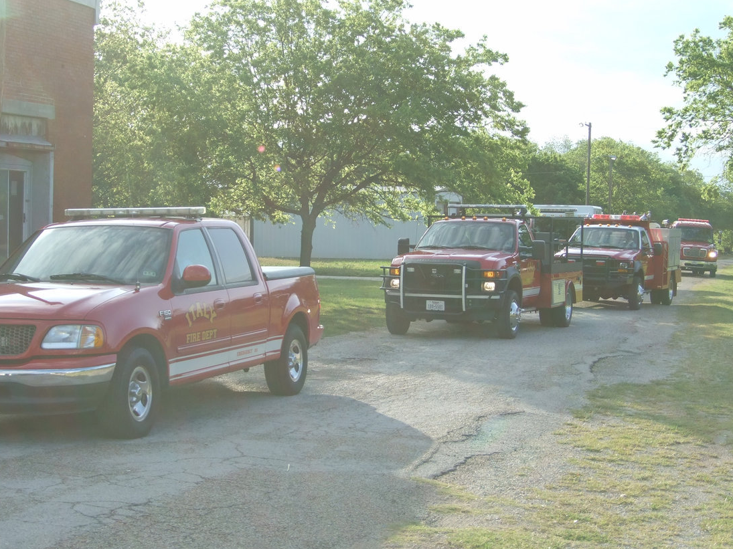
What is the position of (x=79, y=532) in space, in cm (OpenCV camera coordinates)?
(-157, 141, 523)

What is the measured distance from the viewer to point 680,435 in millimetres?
8716

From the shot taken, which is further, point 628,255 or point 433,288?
point 628,255

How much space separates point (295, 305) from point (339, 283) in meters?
20.7

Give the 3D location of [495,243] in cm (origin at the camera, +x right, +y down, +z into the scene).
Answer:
(230, -56, 1719)

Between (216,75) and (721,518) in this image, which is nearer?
(721,518)

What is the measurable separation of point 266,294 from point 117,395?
261cm

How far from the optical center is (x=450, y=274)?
15.9 metres

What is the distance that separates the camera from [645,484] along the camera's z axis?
6901 millimetres

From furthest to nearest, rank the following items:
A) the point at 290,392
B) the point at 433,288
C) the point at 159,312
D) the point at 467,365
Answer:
the point at 433,288 > the point at 467,365 > the point at 290,392 > the point at 159,312

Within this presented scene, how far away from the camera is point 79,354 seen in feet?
23.7

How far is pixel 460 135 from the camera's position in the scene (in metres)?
26.1

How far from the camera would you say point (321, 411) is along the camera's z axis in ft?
30.6

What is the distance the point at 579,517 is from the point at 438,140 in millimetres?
20419

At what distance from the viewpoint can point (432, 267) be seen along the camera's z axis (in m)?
16.1

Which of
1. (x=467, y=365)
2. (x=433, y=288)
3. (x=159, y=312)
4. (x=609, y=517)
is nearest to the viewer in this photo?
(x=609, y=517)

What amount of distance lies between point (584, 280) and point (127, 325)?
17605 mm

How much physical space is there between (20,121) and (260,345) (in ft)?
39.4

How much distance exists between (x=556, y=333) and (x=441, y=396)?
305 inches

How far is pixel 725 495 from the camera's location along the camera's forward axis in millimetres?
6688

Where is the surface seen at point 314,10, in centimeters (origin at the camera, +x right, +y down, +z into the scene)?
(-148, -747, 2725)

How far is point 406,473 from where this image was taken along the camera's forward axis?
692 cm

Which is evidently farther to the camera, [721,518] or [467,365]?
[467,365]
